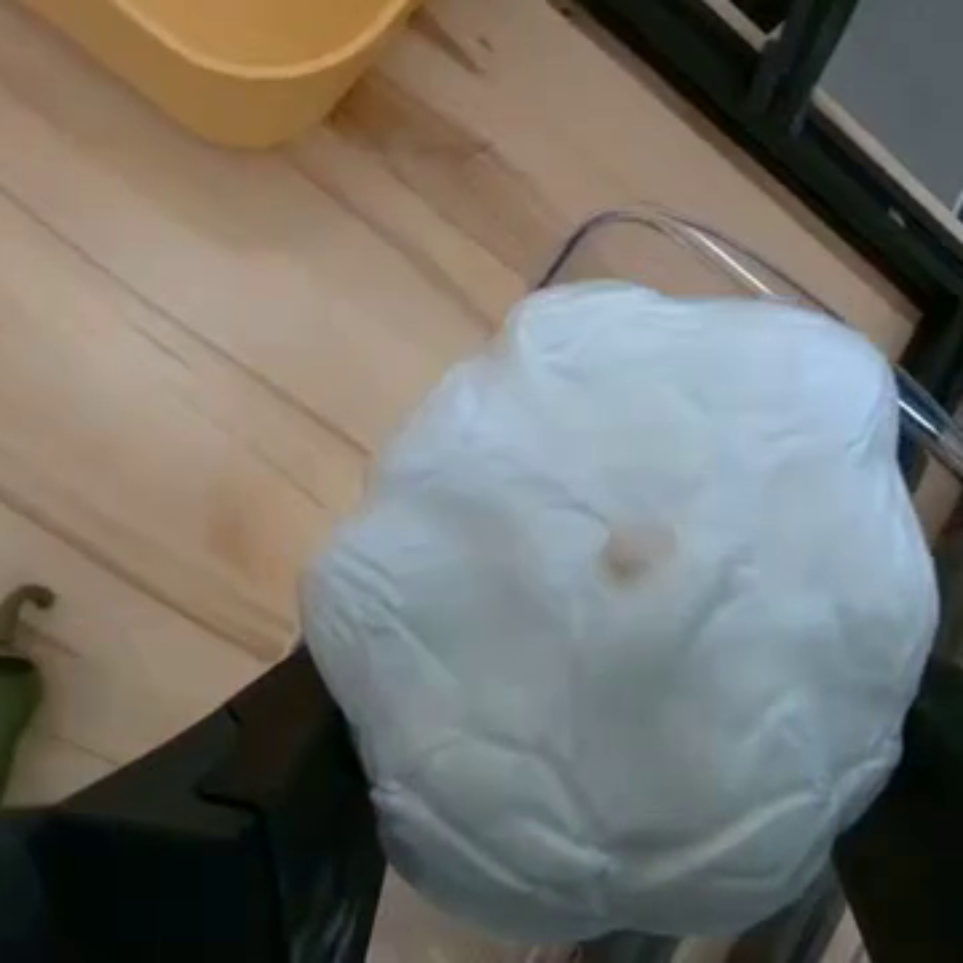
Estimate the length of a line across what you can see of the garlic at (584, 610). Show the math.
Actual size: about 5.4 cm
Edge pixels: (303, 624), (936, 594)
Size in pixels = sqrt((936 - 303)^2 + (624 - 594)^2) = 634 px
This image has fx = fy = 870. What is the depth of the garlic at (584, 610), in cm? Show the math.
Depth = focal length * actual size / size in pixels = 870 * 5.4 / 634 = 7.4 cm
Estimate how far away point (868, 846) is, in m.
0.082
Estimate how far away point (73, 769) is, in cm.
24.6
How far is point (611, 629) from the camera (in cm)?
6.9
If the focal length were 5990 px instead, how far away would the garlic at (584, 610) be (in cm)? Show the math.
Depth = focal length * actual size / size in pixels = 5990 * 5.4 / 634 = 51.0 cm
